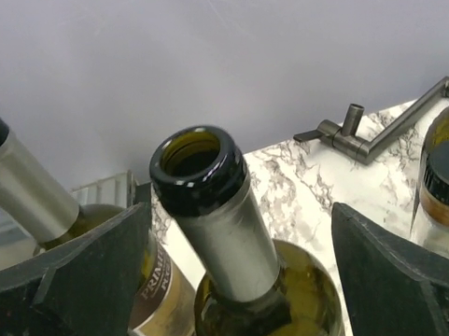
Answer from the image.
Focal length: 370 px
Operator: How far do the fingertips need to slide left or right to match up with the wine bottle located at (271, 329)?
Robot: Right by 0.5 inches.
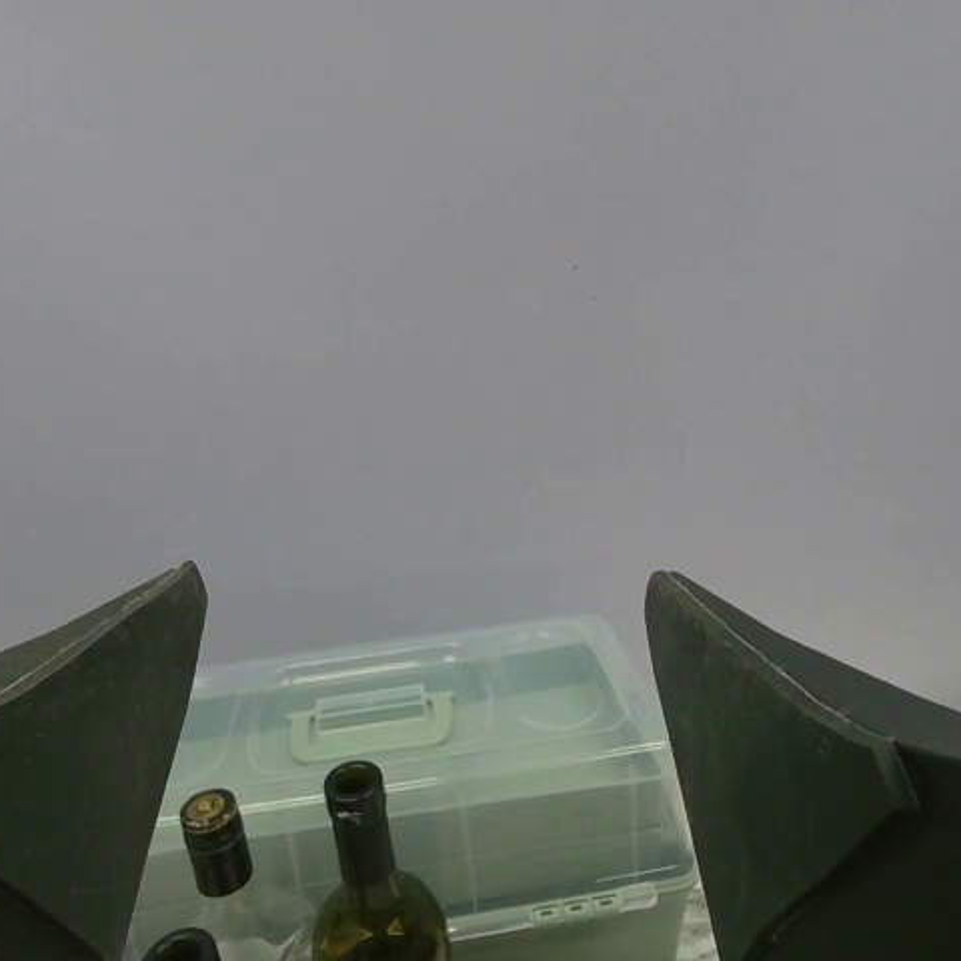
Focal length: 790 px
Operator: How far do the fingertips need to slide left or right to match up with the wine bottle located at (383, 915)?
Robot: Left by 1.3 inches.
